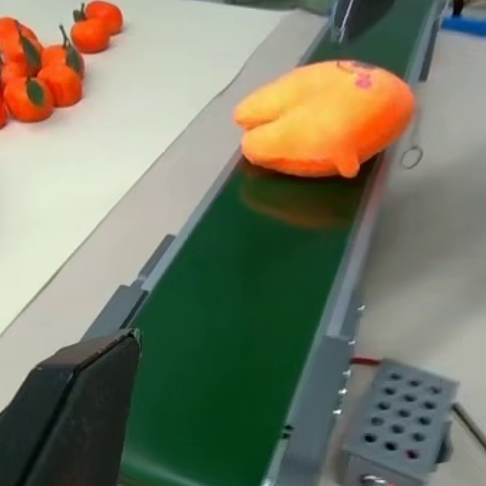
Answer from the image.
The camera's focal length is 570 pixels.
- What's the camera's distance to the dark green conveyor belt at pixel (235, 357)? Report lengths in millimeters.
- 222 millimeters
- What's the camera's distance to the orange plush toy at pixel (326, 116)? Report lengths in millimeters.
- 290 millimeters
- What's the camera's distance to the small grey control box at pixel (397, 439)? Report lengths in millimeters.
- 237 millimeters
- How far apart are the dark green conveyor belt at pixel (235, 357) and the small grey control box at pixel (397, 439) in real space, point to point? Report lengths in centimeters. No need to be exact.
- 8 centimeters
